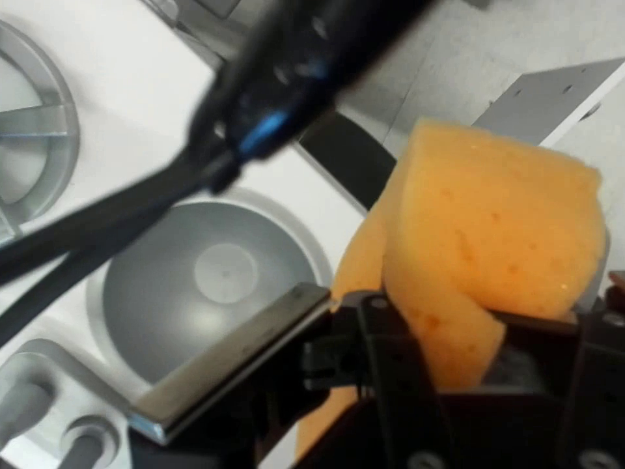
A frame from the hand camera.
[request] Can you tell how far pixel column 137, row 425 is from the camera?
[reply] About 85 mm
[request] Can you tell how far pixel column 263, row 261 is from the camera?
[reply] About 328 mm
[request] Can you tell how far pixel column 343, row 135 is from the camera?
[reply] About 737 mm
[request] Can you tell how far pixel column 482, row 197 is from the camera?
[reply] About 133 mm
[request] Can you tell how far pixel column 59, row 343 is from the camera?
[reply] About 326 mm
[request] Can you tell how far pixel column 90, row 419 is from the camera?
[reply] About 321 mm
